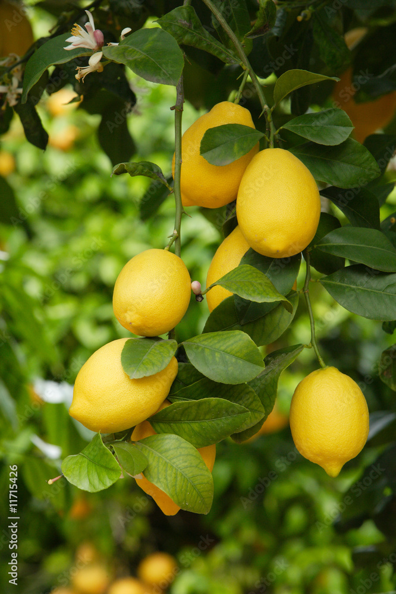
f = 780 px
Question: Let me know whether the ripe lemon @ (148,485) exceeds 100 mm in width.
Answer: Nope.

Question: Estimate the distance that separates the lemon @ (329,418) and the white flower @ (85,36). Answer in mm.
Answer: 352 mm.

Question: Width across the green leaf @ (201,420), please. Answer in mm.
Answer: 34 mm.

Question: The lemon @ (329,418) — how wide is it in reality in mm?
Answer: 60 mm.

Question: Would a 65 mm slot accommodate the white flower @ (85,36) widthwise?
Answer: Yep.

